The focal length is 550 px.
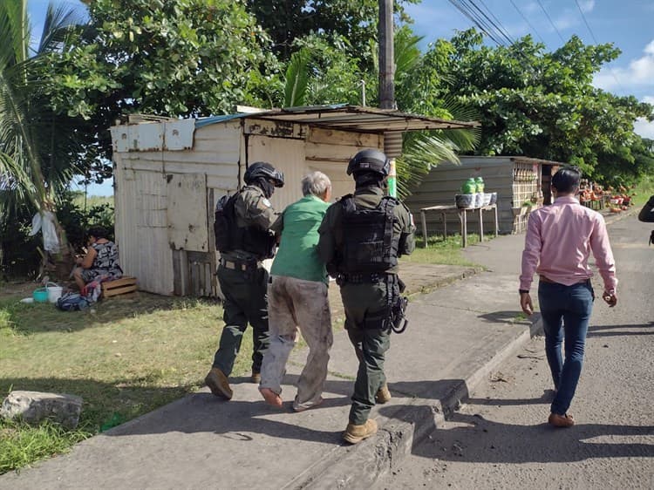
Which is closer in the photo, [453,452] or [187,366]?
[453,452]

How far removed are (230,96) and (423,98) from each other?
4.03 meters

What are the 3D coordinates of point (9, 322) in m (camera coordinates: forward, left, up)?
(6.81, 3.91, -0.95)

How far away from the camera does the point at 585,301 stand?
12.1 feet

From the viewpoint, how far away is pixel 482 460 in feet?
11.4

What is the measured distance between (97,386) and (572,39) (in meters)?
20.2

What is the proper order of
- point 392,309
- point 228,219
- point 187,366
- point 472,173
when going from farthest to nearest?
1. point 472,173
2. point 187,366
3. point 228,219
4. point 392,309

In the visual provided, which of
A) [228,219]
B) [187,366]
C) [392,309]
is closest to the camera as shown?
[392,309]

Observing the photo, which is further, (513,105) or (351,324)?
(513,105)

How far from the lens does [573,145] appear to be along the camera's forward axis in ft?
61.1

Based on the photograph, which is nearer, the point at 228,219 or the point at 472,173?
the point at 228,219

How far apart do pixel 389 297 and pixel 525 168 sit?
14.0m

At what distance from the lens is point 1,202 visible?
913 cm

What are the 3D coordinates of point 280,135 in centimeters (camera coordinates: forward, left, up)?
(731, 62, 144)

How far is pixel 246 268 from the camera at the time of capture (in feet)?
13.8

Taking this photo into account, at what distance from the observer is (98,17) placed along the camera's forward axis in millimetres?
9797

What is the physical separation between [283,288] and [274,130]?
385 cm

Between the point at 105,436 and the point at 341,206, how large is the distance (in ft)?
7.03

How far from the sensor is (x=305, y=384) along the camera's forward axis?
394 cm

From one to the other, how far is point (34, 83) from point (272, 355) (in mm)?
7523

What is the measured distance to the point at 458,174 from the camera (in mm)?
15617

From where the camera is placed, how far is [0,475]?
10.2 feet

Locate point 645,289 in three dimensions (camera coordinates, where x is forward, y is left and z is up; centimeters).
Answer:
(838, -482, -67)
